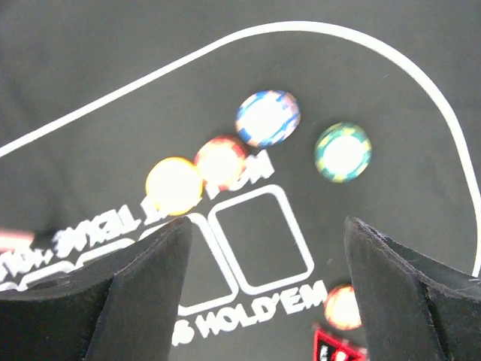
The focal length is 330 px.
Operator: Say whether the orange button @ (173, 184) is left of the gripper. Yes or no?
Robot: yes
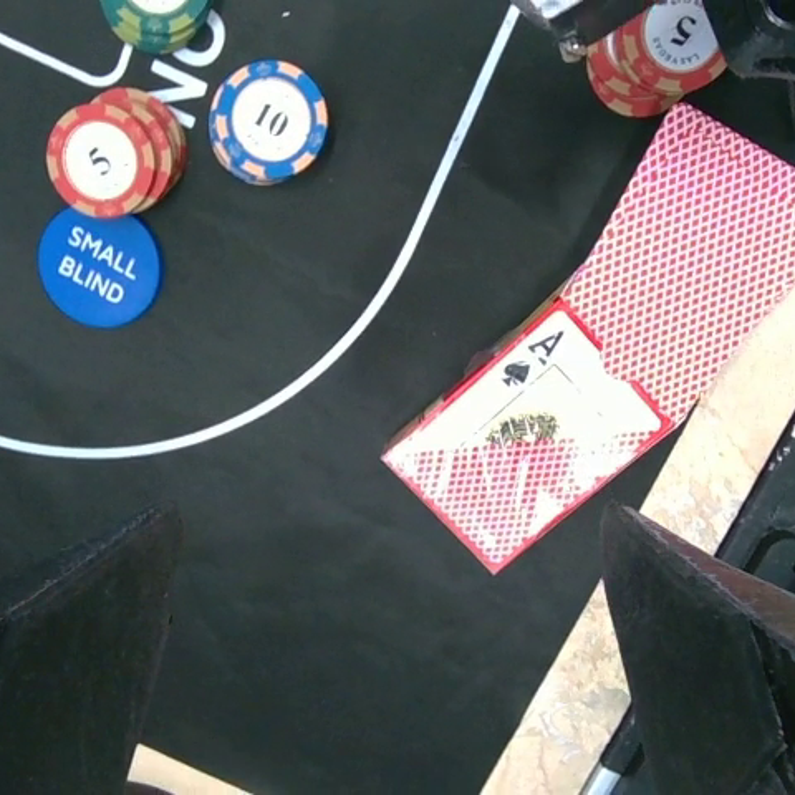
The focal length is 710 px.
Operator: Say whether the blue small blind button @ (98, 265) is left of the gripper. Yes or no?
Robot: yes
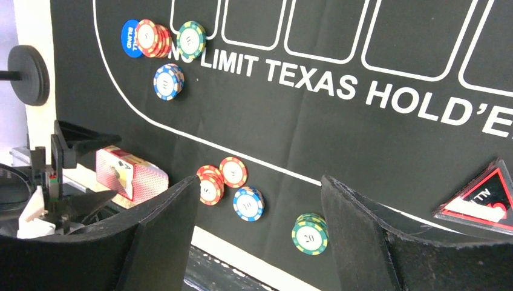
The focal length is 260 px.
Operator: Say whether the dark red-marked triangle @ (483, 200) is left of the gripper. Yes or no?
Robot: no
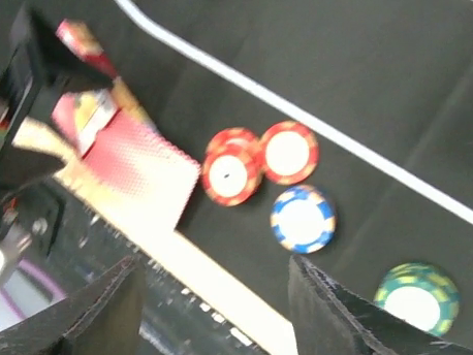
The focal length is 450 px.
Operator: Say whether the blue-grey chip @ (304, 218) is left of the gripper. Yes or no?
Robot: no
